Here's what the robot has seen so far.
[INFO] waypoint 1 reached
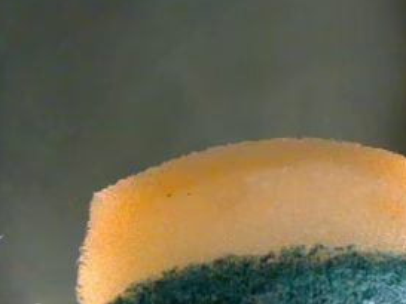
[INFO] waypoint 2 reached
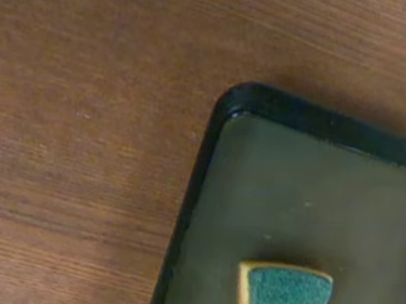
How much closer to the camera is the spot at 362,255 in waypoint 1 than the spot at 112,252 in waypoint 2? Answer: 24.4 cm
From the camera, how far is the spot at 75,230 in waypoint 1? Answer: 17.0 cm
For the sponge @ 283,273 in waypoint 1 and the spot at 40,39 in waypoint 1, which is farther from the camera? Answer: The spot at 40,39 in waypoint 1
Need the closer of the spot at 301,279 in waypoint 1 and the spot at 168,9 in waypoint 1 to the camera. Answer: The spot at 301,279 in waypoint 1
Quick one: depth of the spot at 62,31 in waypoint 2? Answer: 32.3 cm
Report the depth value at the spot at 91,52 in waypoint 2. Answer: 32.2 cm
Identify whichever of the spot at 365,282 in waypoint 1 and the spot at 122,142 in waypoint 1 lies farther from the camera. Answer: The spot at 122,142 in waypoint 1
